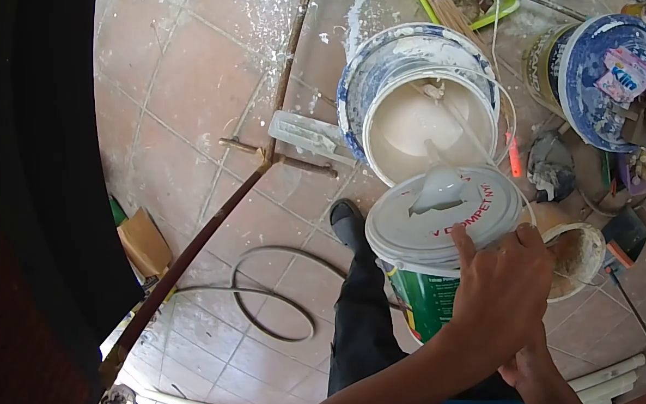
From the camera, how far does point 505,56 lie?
2.555 feet

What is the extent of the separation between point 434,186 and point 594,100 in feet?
1.458

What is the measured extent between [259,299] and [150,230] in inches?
22.03

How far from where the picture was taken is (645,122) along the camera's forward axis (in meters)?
0.418

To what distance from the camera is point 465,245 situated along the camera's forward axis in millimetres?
274

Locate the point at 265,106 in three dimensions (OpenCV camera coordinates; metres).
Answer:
(-0.187, -0.289, 1.006)

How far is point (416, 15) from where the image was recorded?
787 mm

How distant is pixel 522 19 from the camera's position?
2.360 feet

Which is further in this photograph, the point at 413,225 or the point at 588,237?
the point at 588,237

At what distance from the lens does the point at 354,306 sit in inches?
29.73

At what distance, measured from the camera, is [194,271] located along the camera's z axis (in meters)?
1.425

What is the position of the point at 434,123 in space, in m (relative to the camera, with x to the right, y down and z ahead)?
(0.198, -0.142, 0.564)

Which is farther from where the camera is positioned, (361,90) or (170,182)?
(170,182)

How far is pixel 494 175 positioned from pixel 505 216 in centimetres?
8.8

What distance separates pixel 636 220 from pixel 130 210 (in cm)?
211.1

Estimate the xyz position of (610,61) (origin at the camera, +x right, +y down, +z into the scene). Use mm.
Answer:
(543, -273, 423)

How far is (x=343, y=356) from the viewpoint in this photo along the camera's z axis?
0.610 meters

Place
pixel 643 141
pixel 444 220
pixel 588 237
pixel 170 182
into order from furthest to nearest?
pixel 170 182 > pixel 588 237 > pixel 643 141 > pixel 444 220

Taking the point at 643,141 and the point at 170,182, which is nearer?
the point at 643,141

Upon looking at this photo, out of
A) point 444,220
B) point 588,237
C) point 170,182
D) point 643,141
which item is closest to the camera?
point 444,220

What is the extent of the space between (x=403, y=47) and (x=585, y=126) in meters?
0.401

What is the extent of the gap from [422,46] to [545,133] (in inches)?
23.16

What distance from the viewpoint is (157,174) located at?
122.3cm
